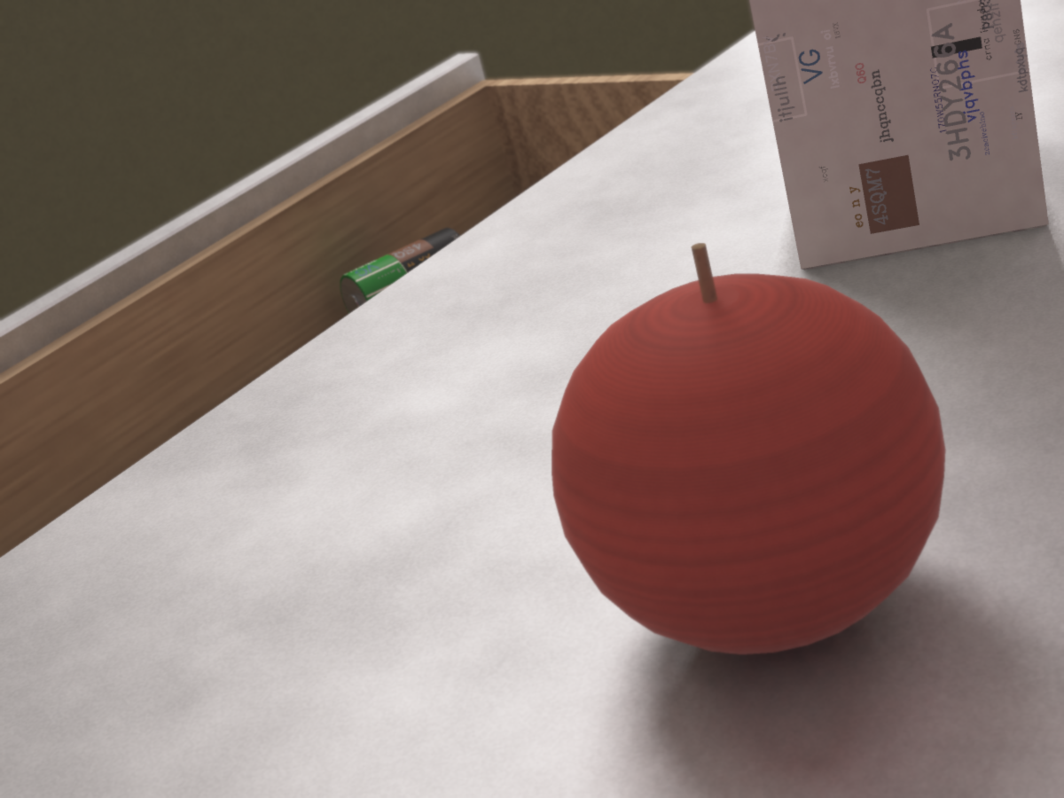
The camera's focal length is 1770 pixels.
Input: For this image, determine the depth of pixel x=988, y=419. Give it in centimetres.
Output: 37.4 cm
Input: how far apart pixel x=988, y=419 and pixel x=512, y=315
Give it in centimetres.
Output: 15.4 cm
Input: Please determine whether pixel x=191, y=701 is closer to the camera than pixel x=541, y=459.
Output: yes
